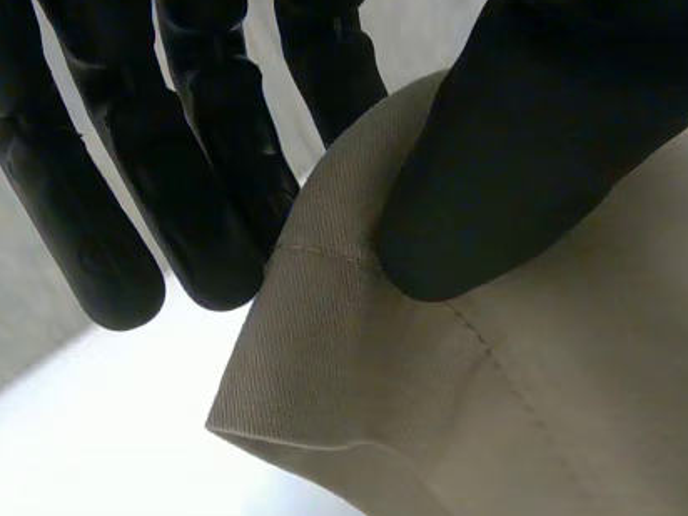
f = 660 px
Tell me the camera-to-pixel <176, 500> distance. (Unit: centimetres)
Approximately 34.2 cm.

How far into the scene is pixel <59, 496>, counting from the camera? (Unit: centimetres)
Approximately 40.3 cm.

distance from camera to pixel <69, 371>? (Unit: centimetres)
Approximately 58.0 cm.

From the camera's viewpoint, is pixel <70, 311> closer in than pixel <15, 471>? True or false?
False.

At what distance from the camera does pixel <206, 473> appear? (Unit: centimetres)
Approximately 35.0 cm.

